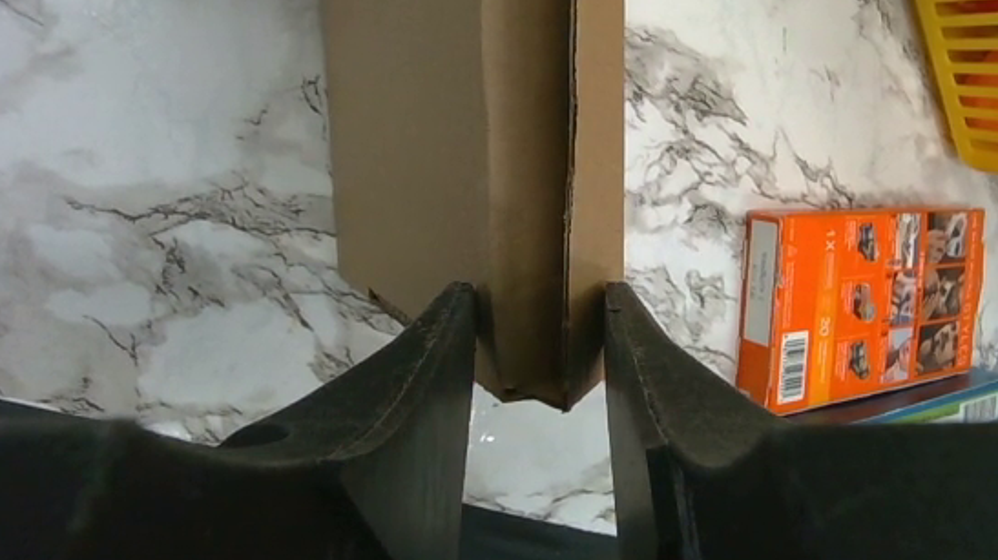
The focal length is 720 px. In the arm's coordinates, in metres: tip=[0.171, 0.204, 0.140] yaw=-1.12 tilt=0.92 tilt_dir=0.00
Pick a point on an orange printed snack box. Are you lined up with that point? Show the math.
Orange printed snack box: pixel (858, 296)
Where the gripper would land, going straight down: (539, 302)
Gap right in the picture ≈ 0.244 m
Gap up in the picture ≈ -0.045 m
Picture right, in the arm's axes = (cos(yaw), sin(yaw)) = (cos(-1.12), sin(-1.12)) = (0.436, -0.900)
Picture up, in the arm's axes = (-sin(yaw), cos(yaw)) = (0.900, 0.436)
Move = gap right × picture right + gap up × picture up = 0.244 × (0.436, -0.900) + (-0.045) × (0.900, 0.436) = (0.066, -0.239) m
Goal = tip + move = (0.171, 0.204) + (0.066, -0.239) = (0.237, -0.035) m
Length of the move = √(0.066² + (-0.239)²) = 0.248 m
Lined up (within 0.02 m)? 0.248 ≥ 0.02, so no
